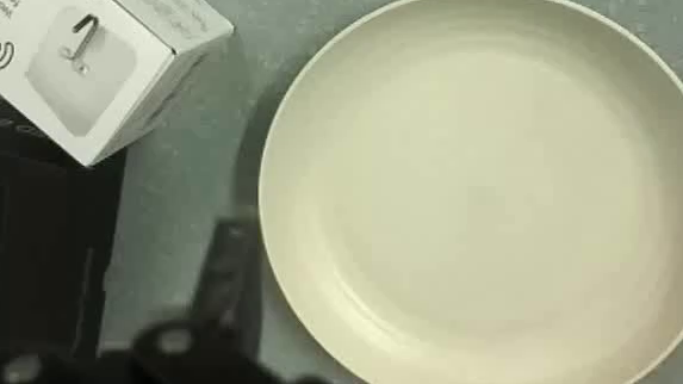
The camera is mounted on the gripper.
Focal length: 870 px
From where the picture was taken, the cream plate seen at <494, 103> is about 49 centimetres away.
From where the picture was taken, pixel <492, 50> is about 48 centimetres away.
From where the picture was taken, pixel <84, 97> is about 45 centimetres away.
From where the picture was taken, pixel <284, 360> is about 59 centimetres away.
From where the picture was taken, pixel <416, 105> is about 50 centimetres away.
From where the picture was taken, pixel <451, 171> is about 51 centimetres away.
